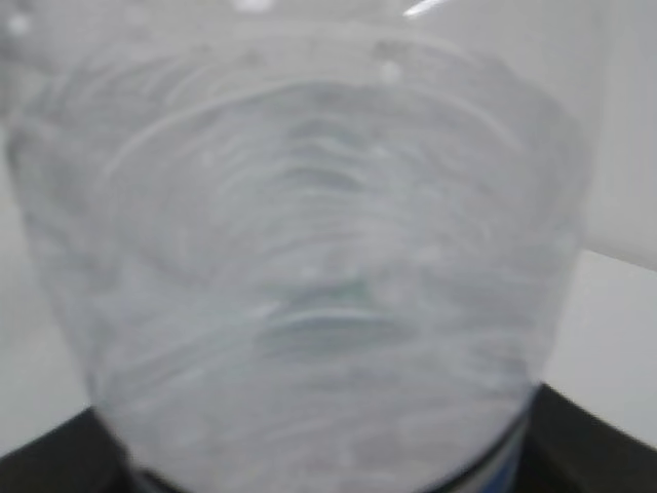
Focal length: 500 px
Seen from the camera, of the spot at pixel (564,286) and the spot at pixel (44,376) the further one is the spot at pixel (564,286).
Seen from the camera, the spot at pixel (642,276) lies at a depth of 377 mm.
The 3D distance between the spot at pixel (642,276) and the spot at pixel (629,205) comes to 54 mm.
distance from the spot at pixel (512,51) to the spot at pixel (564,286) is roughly 169 mm
